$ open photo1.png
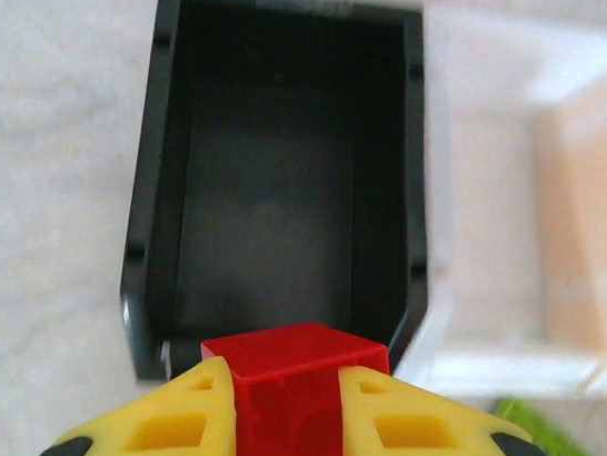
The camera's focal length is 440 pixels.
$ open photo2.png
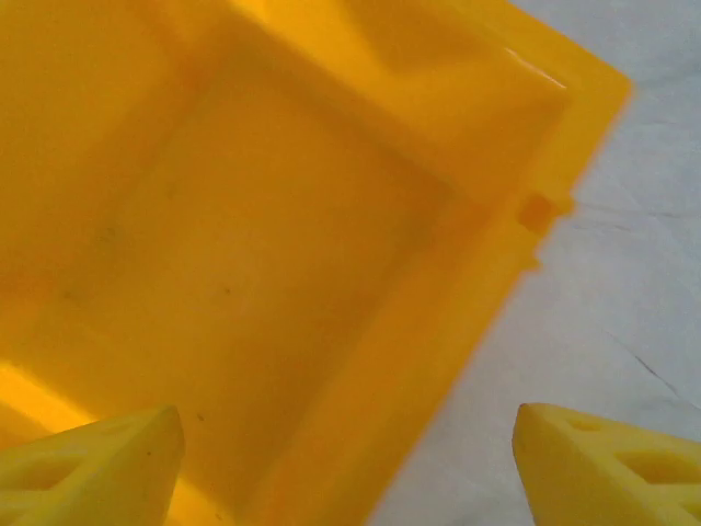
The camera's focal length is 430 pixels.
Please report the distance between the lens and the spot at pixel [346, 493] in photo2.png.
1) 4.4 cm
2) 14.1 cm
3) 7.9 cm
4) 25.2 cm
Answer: 3) 7.9 cm
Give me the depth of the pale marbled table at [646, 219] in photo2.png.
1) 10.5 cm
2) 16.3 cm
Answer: 2) 16.3 cm
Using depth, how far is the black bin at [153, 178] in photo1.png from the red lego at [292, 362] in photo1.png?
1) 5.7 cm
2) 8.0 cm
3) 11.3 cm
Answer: 3) 11.3 cm
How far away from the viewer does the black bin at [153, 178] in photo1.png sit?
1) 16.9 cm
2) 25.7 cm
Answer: 1) 16.9 cm
